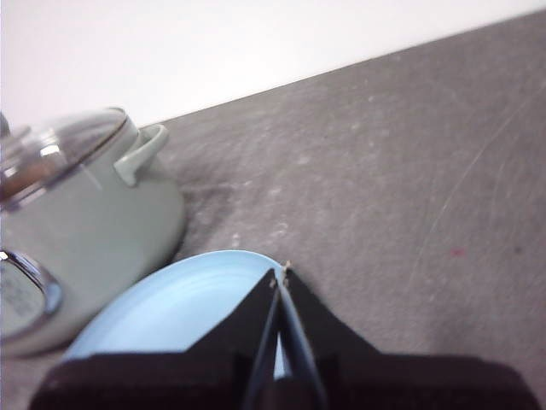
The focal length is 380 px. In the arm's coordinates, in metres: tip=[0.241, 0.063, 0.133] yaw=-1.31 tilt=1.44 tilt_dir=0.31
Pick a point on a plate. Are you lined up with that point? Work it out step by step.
Plate: at (170, 316)
Going straight down, the gripper lands: below the picture
Gap right in the picture ≈ -0.139 m
Gap up in the picture ≈ 0.133 m
Picture right, in the arm's axes = (cos(yaw), sin(yaw)) = (cos(-1.31), sin(-1.31)) = (0.258, -0.966)
Picture up, in the arm's axes = (-sin(yaw), cos(yaw)) = (0.966, 0.258)
Move = gap right * picture right + gap up * picture up = -0.139 * (0.258, -0.966) + 0.133 * (0.966, 0.258) = (0.093, 0.169) m
Goal = tip + move = (0.241, 0.063) + (0.093, 0.169) = (0.334, 0.232) m
Length of the move = sqrt(0.093^2 + 0.169^2) = 0.193 m
Lined up (within 0.02 m)? 0.193 >= 0.02, so no
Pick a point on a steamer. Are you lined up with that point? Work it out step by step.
Steamer: at (86, 230)
Going straight down, the gripper lands: below the picture
Gap right in the picture ≈ -0.175 m
Gap up in the picture ≈ 0.158 m
Picture right, in the arm's axes = (cos(yaw), sin(yaw)) = (cos(-1.31), sin(-1.31)) = (0.258, -0.966)
Picture up, in the arm's axes = (-sin(yaw), cos(yaw)) = (0.966, 0.258)
Move = gap right * picture right + gap up * picture up = -0.175 * (0.258, -0.966) + 0.158 * (0.966, 0.258) = (0.107, 0.210) m
Goal = tip + move = (0.241, 0.063) + (0.107, 0.210) = (0.348, 0.273) m
Length of the move = sqrt(0.107^2 + 0.210^2) = 0.236 m
Lined up (within 0.02 m)? 0.236 >= 0.02, so no
